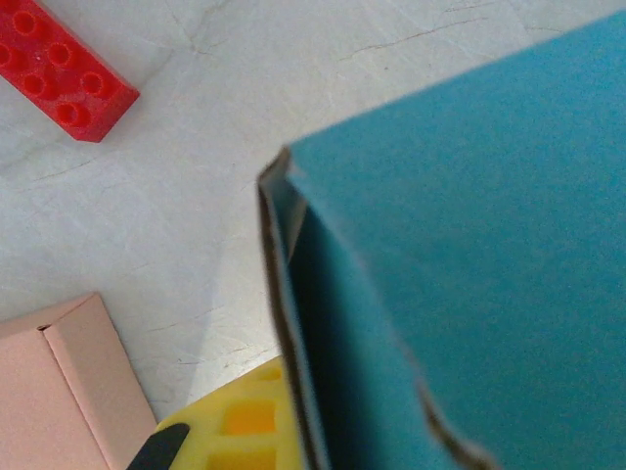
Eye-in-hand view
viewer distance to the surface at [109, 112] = 166 millimeters
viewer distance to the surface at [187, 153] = 184 millimeters
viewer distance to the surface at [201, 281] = 197 millimeters
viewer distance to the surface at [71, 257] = 191 millimeters
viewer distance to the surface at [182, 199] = 188 millimeters
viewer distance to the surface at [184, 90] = 178 millimeters
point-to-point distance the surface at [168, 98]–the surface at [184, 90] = 8 millimeters
